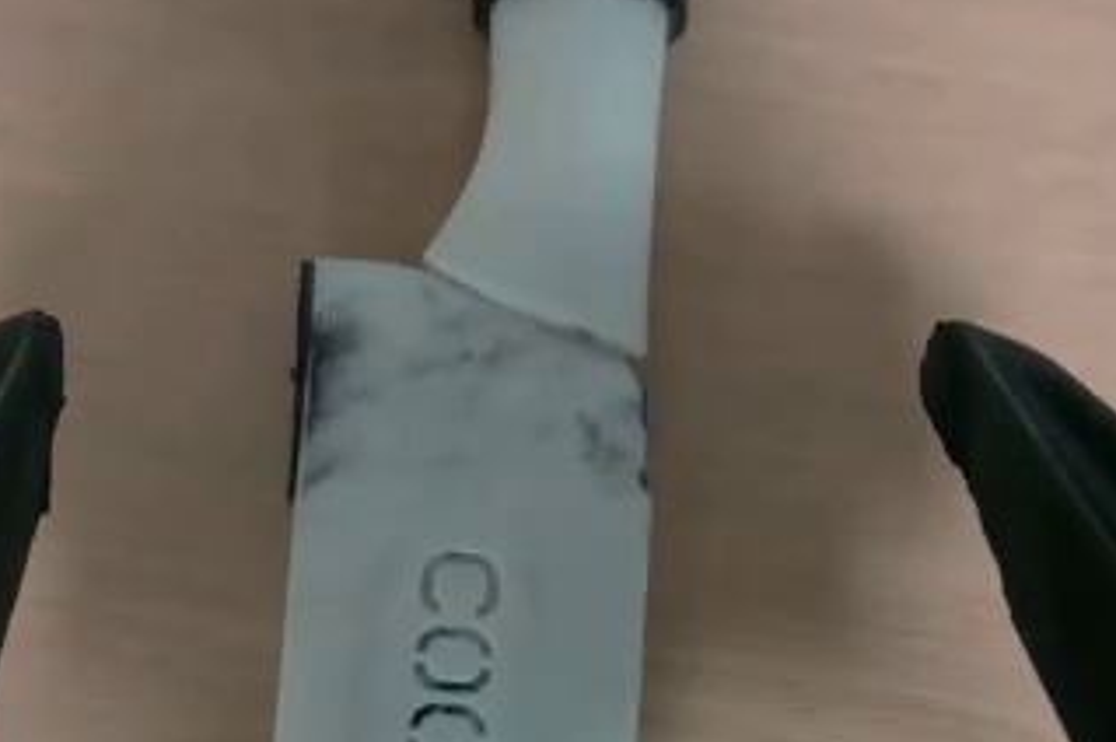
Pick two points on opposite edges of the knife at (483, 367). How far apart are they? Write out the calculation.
Physical span ≈ 4.1 cm
Edge pixels: (303, 354), (642, 379)
Apparent span = √((642 − 303)² + (379 − 354)²) = 340 px
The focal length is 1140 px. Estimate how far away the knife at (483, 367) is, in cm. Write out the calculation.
Distance from the camera = focal length × physical span / apparent span = 1140 × 4.1 / 340 = 13.7 cm
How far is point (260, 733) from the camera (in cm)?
14.4
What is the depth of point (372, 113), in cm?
15.9
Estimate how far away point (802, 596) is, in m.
0.15
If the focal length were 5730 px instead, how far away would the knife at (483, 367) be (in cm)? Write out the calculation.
Distance from the camera = focal length × physical span / apparent span = 5730 × 4.1 / 340 = 69.1 cm
